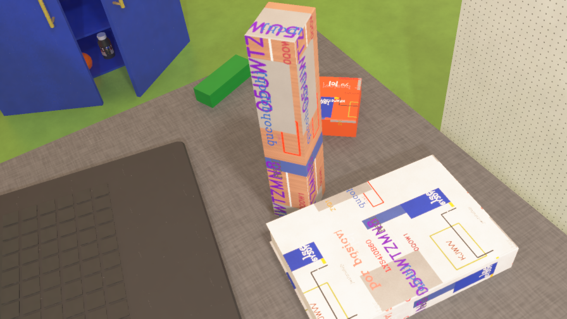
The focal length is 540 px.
> how far away is the block at <223, 81> from the camera in this shot
67.8 cm.
> What's the spatial distance between the box at <288, 103> and the block at <223, 81>?
26.9 cm.
> Distance of the spot at pixel <398, 188> relative to the spot at pixel <302, 114>?
14.6 cm.
